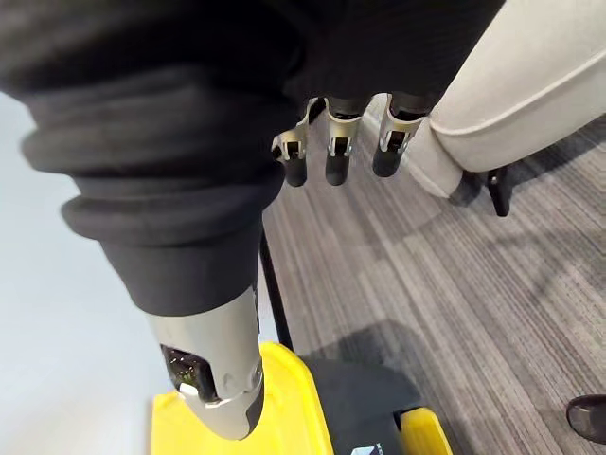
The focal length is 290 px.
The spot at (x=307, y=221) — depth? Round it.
41 in

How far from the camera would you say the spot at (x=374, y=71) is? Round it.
3 in

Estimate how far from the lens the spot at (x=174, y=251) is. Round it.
2 in

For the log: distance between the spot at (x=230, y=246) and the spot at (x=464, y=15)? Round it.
3 in

